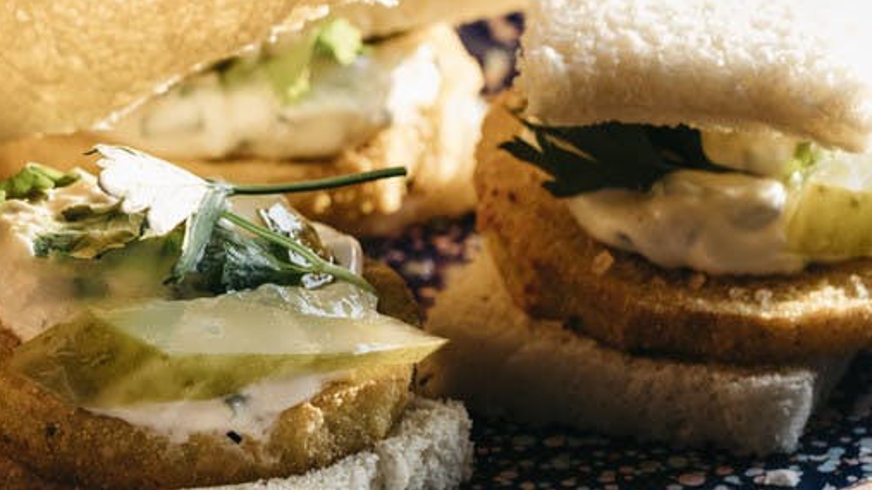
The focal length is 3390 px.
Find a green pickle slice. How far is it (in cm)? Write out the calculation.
Pixel: (217, 346)
Edges: (12, 361), (434, 336)
Apparent span = √((434 − 12)² + (361 − 336)²) = 423 px
Actual span ≈ 5.6 cm
Distance from the camera = focal length × actual span / apparent span = 3390 × 5.6 / 423 = 44.9 cm
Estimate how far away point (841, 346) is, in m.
0.490
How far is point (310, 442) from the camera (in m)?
0.455
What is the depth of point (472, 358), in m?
0.499
